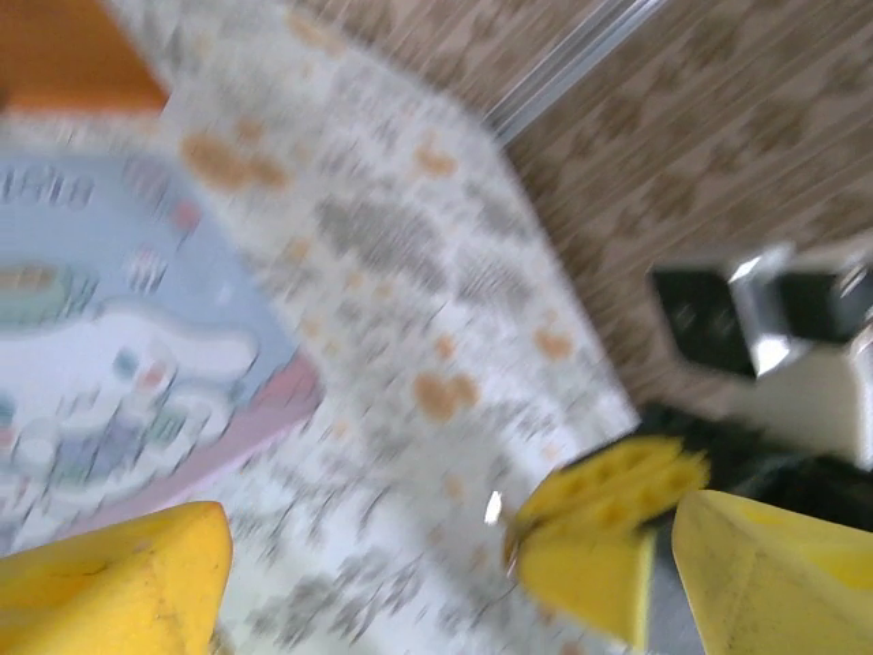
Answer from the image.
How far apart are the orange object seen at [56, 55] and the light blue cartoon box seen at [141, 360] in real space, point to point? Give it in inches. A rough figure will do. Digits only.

9

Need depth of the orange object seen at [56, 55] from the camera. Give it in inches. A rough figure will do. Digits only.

11

